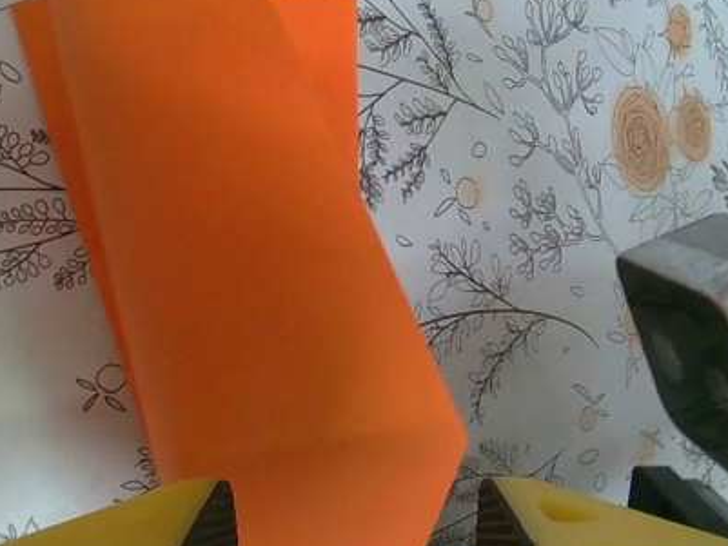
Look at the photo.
Question: Okay, point (138,4) versus point (46,196): which one's closer to the camera?
Answer: point (138,4)

Question: Tell which is farther away: point (184,73) or point (659,334).
Answer: point (659,334)

Question: Depth reading at point (22,468)?
Answer: ~125 millimetres

Question: What is the depth value of point (501,29)?
Answer: ~210 millimetres

Question: So how far away from us is point (59,341) in this picture?
Answer: ~129 millimetres

Question: What is the Euclidean distance between point (501,29) and point (138,4)?
Answer: ~134 millimetres

